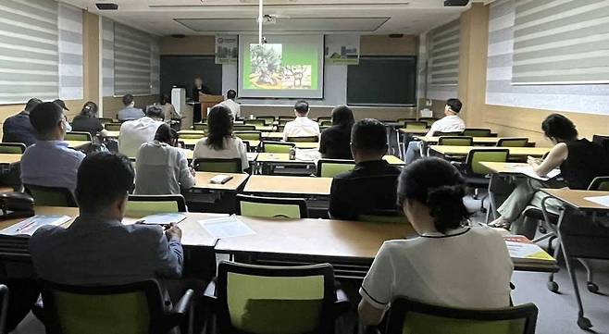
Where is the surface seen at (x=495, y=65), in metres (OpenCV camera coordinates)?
(3.45, -1.84, 9.48)

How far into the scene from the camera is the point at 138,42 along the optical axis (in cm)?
1342

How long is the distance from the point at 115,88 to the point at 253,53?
3.80 metres

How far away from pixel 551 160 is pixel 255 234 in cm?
301

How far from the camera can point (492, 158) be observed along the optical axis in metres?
5.73

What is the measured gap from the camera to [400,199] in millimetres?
1899

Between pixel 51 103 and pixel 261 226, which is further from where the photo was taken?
pixel 51 103

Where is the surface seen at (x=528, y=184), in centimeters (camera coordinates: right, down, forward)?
(203, 16, 475)

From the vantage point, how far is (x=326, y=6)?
980 centimetres

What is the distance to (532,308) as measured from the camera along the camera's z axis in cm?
160

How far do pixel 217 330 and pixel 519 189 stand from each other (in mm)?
3518

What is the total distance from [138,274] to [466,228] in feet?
3.92

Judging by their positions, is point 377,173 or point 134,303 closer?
point 134,303

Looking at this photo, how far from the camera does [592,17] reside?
6.07 metres

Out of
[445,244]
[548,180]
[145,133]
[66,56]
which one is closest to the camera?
[445,244]

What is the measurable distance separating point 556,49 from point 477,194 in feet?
7.24

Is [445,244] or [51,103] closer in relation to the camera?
[445,244]

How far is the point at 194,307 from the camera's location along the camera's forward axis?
2.70 m

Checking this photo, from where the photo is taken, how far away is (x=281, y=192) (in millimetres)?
3678

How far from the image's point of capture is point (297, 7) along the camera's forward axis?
9.91 meters

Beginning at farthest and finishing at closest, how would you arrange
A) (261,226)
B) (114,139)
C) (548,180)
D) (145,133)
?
(114,139) → (145,133) → (548,180) → (261,226)

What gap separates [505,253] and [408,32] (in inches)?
500

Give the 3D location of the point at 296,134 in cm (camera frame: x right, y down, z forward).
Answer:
(-11, -46, 738)
